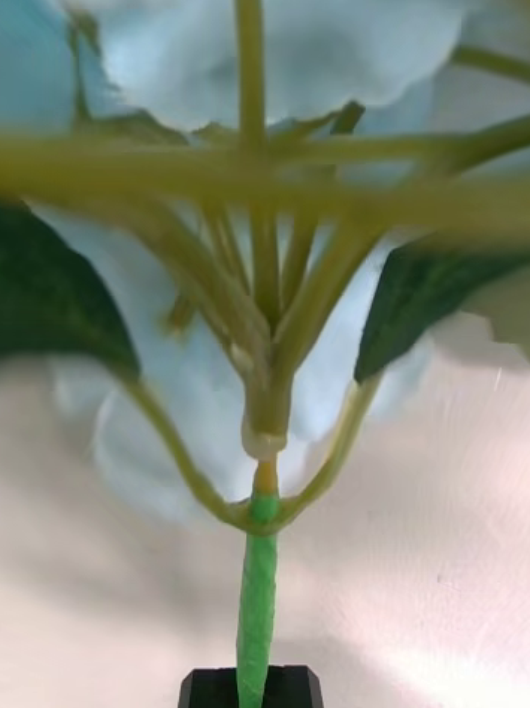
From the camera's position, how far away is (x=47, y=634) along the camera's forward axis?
0.416ft

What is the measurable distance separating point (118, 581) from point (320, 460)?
0.169ft

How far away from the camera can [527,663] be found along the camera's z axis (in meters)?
0.107

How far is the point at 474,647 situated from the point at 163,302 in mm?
86

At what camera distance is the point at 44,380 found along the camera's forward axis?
10.9 centimetres

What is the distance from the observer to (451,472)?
9.9 cm

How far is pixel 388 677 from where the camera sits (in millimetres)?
113

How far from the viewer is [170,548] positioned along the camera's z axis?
0.114 m

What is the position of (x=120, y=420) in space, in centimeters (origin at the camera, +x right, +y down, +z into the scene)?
(-2.7, 1.3, 10.9)

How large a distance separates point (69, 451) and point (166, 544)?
0.027m

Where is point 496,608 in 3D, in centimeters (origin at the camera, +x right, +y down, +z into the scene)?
(4.2, 4.6, 10.5)

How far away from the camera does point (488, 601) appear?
0.104m

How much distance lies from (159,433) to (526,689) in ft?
0.278

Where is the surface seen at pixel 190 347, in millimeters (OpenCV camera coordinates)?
(-14, -1, 107)

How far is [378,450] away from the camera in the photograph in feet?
0.329

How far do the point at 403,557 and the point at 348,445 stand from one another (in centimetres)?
2.4

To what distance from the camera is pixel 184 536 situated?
112mm
